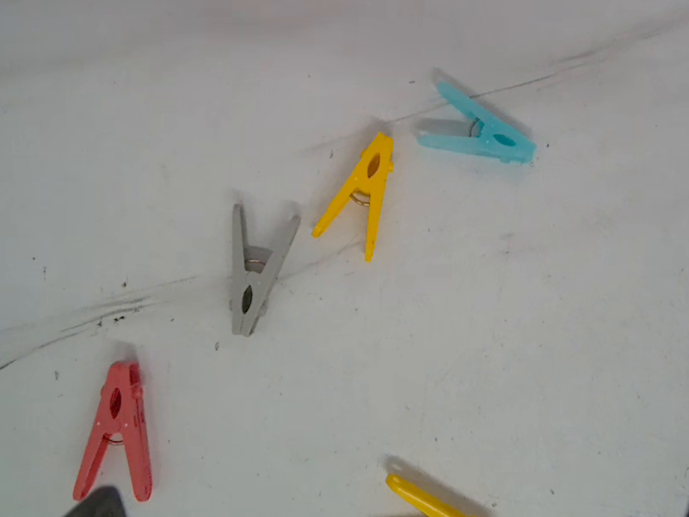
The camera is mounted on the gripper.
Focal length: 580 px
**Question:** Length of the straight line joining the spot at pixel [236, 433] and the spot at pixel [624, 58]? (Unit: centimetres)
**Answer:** 25.5 centimeters

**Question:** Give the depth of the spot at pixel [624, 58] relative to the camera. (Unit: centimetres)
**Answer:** 27.5 centimeters

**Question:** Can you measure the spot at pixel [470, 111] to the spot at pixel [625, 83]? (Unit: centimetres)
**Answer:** 8.3 centimeters

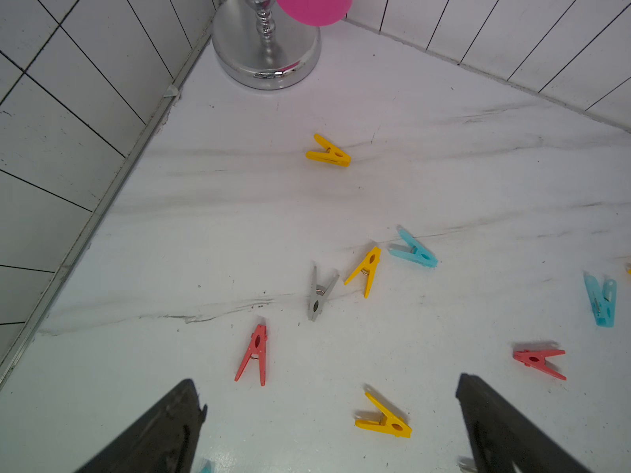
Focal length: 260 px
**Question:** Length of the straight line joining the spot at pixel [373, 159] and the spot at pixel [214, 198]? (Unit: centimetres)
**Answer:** 20.5 centimeters

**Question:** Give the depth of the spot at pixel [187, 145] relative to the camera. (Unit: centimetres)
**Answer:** 33.6 centimeters

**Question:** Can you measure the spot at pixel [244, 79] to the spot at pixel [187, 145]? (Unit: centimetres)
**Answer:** 11.3 centimeters

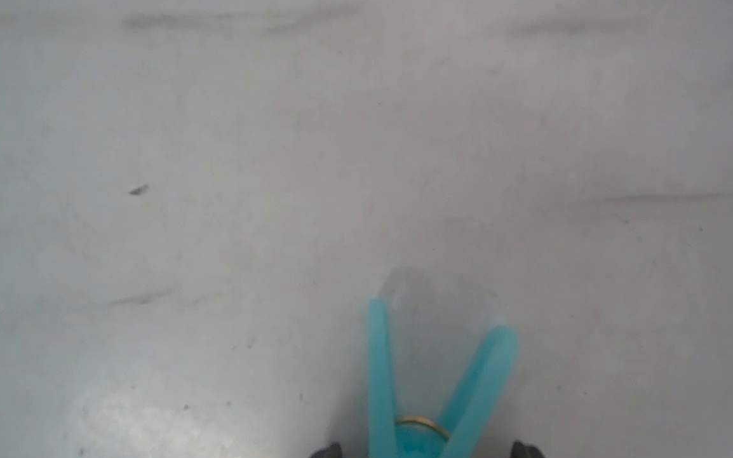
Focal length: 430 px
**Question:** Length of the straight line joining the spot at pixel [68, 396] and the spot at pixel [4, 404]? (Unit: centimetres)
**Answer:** 1.3 centimeters

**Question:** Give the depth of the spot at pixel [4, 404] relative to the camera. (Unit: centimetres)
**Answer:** 10.2 centimeters

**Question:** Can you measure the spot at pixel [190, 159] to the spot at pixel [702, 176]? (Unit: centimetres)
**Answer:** 11.0 centimeters

